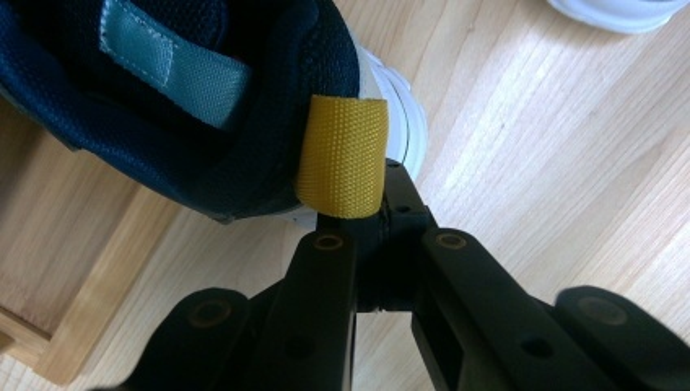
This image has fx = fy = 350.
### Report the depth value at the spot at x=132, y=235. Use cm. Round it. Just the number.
19

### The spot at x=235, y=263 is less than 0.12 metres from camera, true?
No

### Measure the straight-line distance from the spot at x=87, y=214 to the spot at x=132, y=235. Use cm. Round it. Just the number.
3

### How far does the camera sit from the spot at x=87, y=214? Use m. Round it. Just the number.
0.19

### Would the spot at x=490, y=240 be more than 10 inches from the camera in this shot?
No

